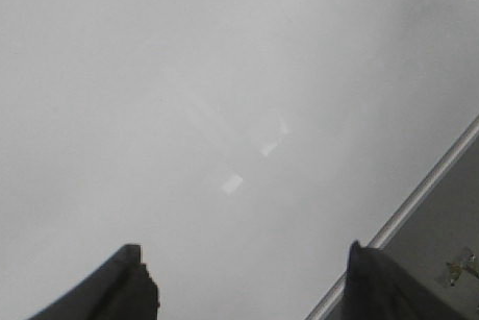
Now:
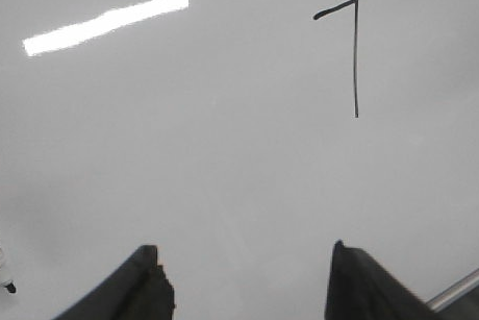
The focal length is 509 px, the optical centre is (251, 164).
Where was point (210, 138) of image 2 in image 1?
[140, 78]
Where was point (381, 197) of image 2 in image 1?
[367, 70]
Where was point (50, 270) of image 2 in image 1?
[5, 304]
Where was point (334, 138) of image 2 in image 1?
[296, 19]
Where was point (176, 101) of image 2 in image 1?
[75, 48]
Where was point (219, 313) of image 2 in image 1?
[220, 264]
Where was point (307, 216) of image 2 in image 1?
[288, 125]
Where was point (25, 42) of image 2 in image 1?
out of view
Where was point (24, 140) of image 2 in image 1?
out of view
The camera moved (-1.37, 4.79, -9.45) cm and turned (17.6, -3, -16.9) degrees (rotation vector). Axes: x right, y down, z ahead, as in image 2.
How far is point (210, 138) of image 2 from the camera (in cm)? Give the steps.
Match in image 1: (140, 78)
Lens distortion: small
With the camera's turn undone = (140, 78) rotated by (-17.6, 3, 16.9) degrees = (175, 209)
Shift in y = 209 − 138 = 71 px
Pixels from centre = 209 − 164 = 45 px
Depth = (focal length × move down − pixels from centre × move ahead) ÷ shift = (509 × 4.79 − 45 × (-9.45)) ÷ 71 = (2438.11 − (-425.25)) ÷ 71 = 2863.36 ÷ 71 = 40.3 cm
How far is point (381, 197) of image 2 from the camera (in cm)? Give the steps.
Match in image 1: (367, 70)
Lens distortion: small
With the camera's turn undone = (367, 70) rotated by (-17.6, 3, 16.9) degrees = (395, 268)
Shift in y = 268 − 197 = 71 px
Pixels from centre = 268 − 164 = 104 px
Depth = (focal length × move down − pixels from centre × move ahead) ÷ shift = (509 × 4.79 − 104 × (-9.45)) ÷ 71 = (2438.11 − (-982.8)) ÷ 71 = 3420.91 ÷ 71 = 48.2 cm
